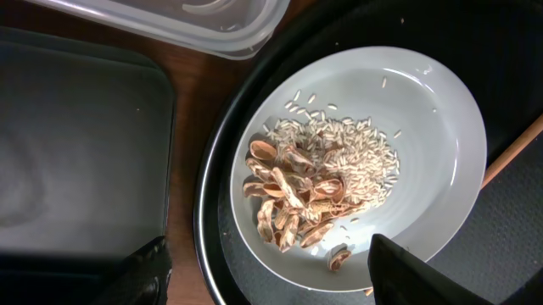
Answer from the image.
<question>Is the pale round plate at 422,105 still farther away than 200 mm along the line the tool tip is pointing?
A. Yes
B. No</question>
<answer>B</answer>
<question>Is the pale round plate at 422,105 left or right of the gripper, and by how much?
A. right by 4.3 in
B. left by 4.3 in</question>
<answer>A</answer>
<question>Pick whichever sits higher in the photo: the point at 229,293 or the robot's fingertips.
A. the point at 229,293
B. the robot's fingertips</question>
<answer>B</answer>
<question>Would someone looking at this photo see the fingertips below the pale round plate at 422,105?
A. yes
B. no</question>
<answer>A</answer>
